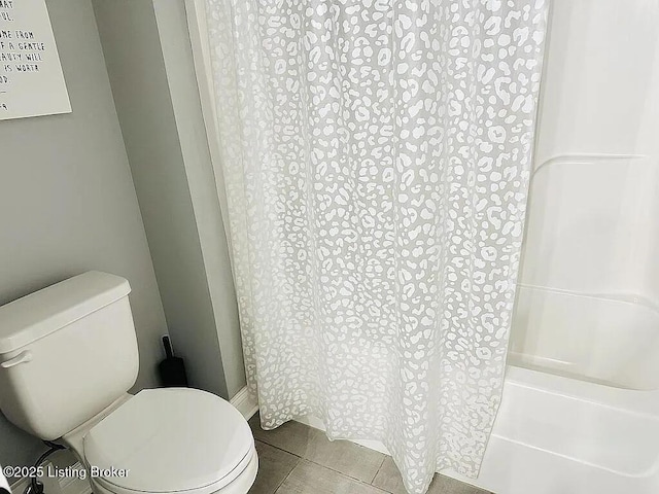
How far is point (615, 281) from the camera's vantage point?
1.69 metres

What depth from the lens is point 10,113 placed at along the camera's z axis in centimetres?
129

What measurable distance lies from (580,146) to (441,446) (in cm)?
113

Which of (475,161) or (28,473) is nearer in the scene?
(475,161)

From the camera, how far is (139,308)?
5.84 ft

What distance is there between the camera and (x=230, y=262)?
1.79 m

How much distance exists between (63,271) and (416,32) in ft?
4.24

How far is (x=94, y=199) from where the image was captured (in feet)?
5.14

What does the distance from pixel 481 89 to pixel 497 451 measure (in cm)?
112

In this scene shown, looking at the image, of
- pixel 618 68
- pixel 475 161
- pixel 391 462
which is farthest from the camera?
pixel 391 462

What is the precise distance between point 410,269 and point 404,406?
0.46m

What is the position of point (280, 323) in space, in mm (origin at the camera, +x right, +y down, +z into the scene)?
(-182, 285, 1722)

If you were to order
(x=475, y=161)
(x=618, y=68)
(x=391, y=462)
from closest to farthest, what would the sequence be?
1. (x=475, y=161)
2. (x=618, y=68)
3. (x=391, y=462)

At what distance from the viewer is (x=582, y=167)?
5.22 ft

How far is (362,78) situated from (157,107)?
0.69 meters

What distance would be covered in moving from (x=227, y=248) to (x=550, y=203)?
3.97 ft

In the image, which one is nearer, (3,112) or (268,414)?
(3,112)

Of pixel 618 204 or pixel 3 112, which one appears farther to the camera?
pixel 618 204

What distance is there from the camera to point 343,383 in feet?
5.43

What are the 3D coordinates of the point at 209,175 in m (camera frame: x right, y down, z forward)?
(-0.43, -0.25, 1.65)

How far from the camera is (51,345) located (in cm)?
128

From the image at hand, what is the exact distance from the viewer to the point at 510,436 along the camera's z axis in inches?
56.9

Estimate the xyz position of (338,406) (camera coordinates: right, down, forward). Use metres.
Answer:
(0.03, 0.58, 1.70)
